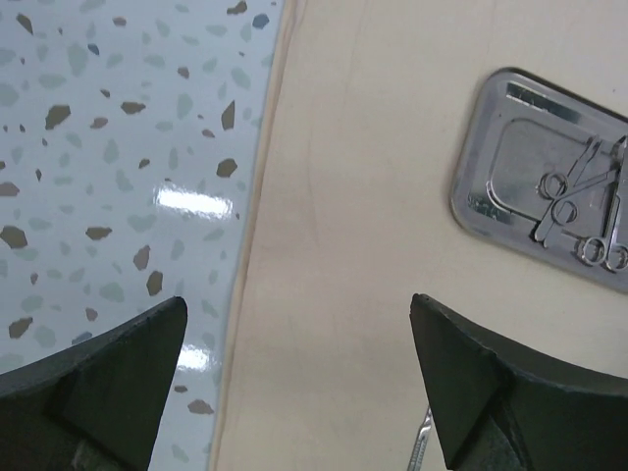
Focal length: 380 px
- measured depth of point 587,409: 5.5 centimetres
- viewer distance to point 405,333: 33.7 centimetres
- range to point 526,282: 35.7 centimetres
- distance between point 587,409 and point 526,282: 34.1 centimetres
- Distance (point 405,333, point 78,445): 28.9 centimetres
